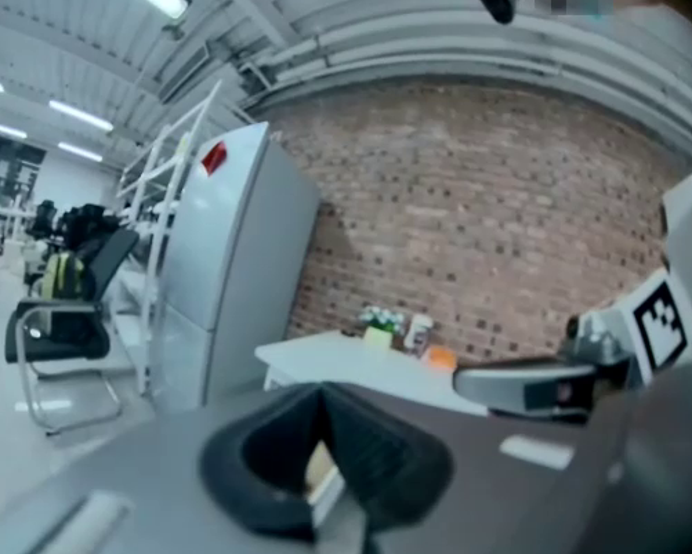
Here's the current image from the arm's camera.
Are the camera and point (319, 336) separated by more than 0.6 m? yes
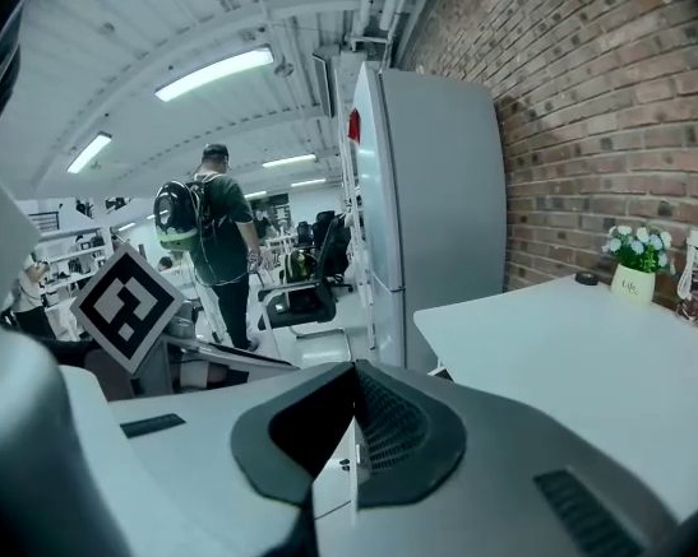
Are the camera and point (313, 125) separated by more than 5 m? no
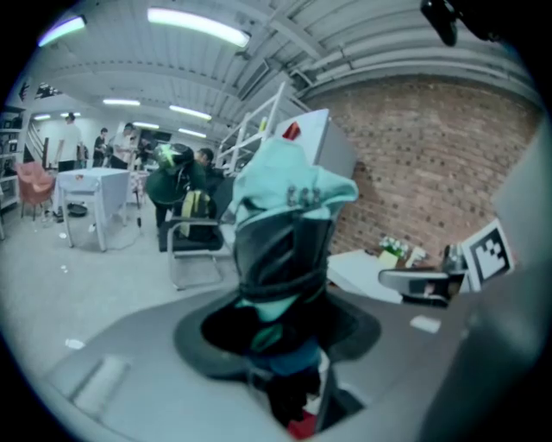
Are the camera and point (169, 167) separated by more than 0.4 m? yes
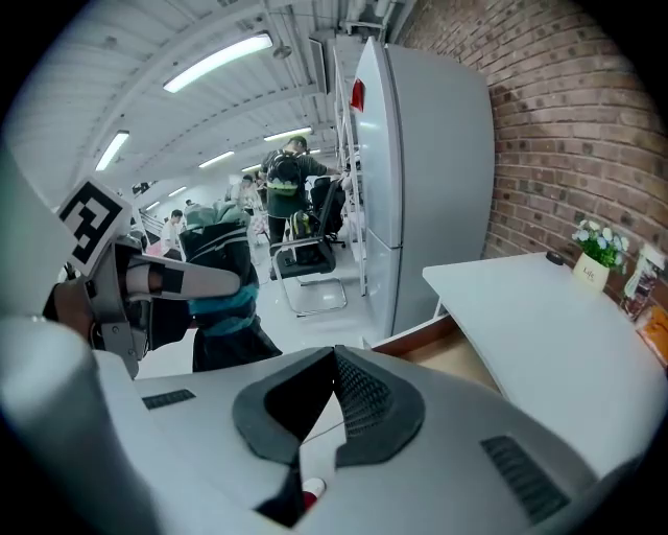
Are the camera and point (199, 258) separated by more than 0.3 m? no
